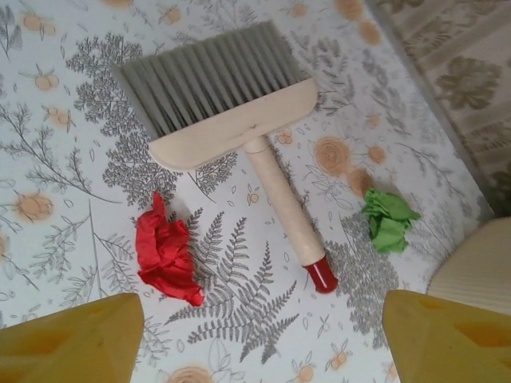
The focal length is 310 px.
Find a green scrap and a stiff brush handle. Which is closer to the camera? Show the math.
Green scrap: at (391, 215), depth ≈ 28.8 cm
Stiff brush handle: at (307, 246), depth ≈ 26.1 cm
Depths: 26.1 < 28.8
Closer to the camera: stiff brush handle
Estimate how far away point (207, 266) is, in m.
0.250
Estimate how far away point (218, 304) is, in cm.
24.8
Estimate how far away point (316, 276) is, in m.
0.262
